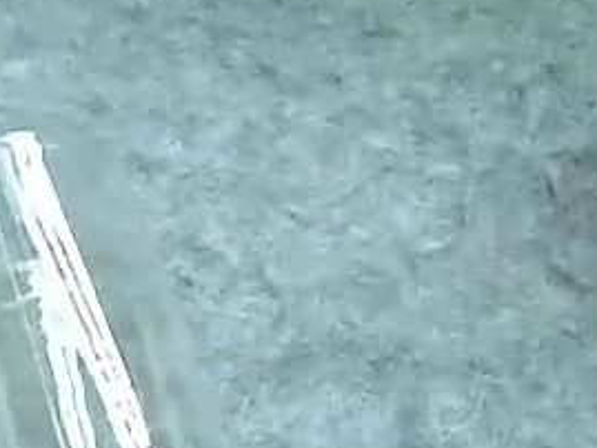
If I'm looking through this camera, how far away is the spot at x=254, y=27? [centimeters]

about 27.1 cm

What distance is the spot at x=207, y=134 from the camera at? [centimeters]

about 25.0 cm

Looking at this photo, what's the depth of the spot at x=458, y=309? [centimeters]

about 21.9 cm

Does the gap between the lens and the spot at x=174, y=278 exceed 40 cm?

nope

